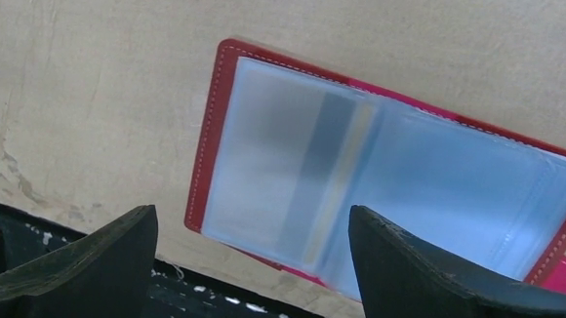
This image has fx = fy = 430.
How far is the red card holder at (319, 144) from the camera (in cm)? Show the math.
True size ≈ 16.0 cm
Opposite edges: (200, 135), (560, 257)
Size in the image = √((560 - 200)² + (257 - 135)²) = 380 px
Depth = focal length · true size / size in the image = 430 · 16.0 / 380 = 18.1 cm
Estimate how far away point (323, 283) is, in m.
0.212
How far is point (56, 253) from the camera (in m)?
0.097
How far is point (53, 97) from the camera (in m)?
0.234
